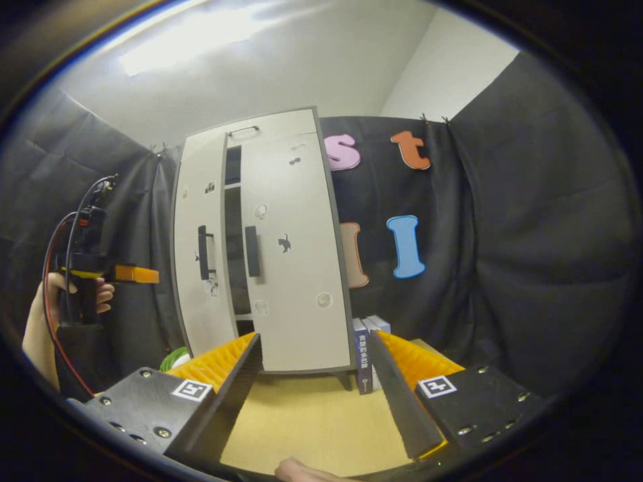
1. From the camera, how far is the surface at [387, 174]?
38.8 inches.
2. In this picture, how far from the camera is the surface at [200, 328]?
20.1 inches.
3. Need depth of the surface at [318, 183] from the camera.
23.7 inches.
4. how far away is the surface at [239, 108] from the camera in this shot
67.6 inches.
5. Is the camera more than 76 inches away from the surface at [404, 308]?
Nope.
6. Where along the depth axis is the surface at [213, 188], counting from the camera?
22.0 inches.
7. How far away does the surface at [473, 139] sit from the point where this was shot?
34.1 inches.
